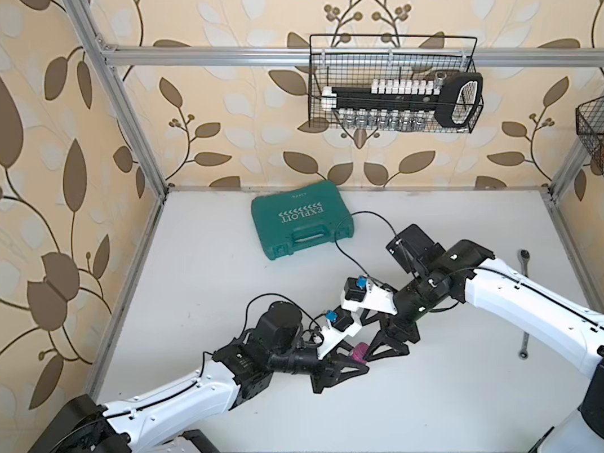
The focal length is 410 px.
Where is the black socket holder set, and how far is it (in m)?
(387, 105), 0.882 m
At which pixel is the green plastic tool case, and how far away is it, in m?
(296, 219), 1.096 m
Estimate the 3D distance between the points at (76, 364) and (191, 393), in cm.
51.1
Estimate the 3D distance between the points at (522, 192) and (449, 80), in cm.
54.2
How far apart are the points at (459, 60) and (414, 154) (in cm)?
29.8
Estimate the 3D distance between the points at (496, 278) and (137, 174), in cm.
100.7
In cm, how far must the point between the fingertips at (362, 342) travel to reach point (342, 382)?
7.7
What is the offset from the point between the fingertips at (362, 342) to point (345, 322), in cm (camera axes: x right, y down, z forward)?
-3.4, -5.4, -7.9
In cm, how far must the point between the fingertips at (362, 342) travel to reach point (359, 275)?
15.3
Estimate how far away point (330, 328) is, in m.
0.676
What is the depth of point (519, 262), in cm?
106.3
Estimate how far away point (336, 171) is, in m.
1.223
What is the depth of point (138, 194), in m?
1.178
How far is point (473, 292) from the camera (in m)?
0.561
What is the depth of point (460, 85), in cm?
83.2
